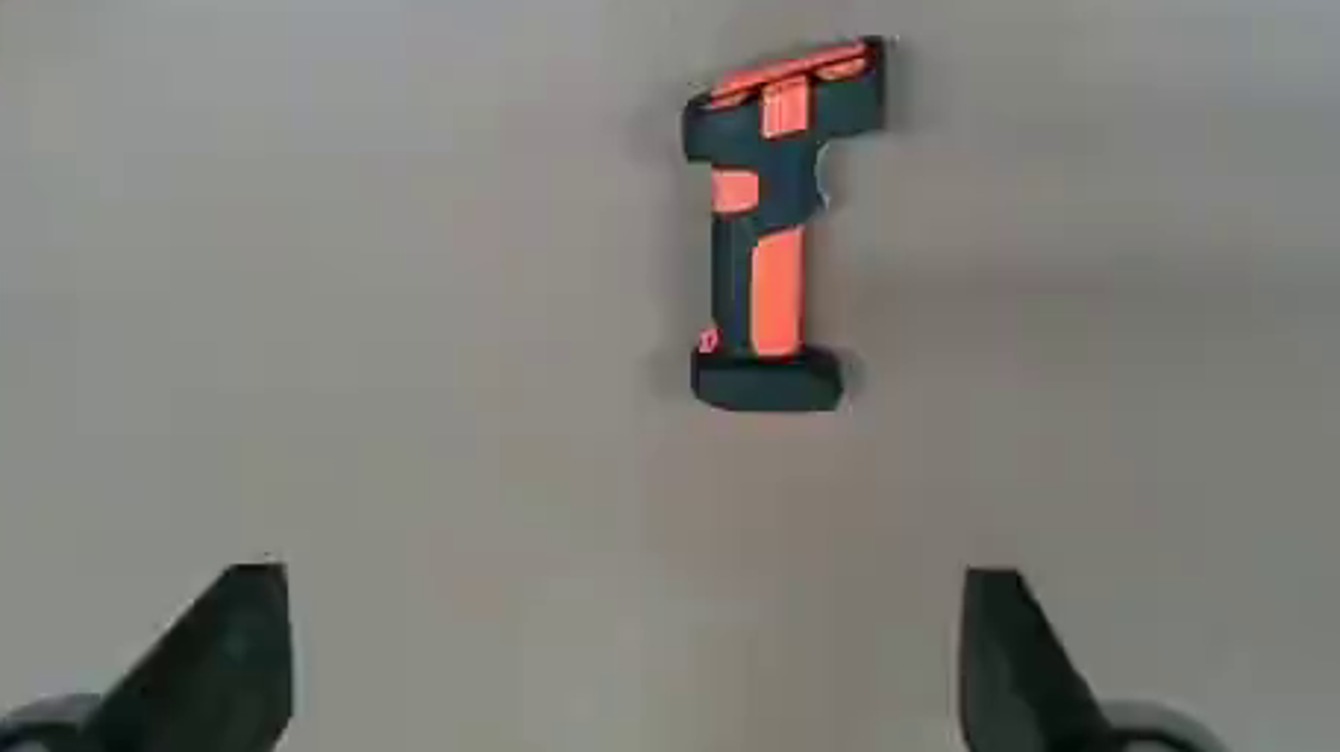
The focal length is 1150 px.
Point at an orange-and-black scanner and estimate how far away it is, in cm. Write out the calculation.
Location: (774, 230)
Endpoints: (784, 57), (784, 412)
Size in pixels = 412 - 57 = 355 px
Actual size: about 18.6 cm
Depth = focal length * actual size / size in pixels = 1150 * 18.6 / 355 = 60.3 cm
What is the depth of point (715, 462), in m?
0.635
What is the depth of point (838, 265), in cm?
61.3
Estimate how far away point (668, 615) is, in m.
0.652
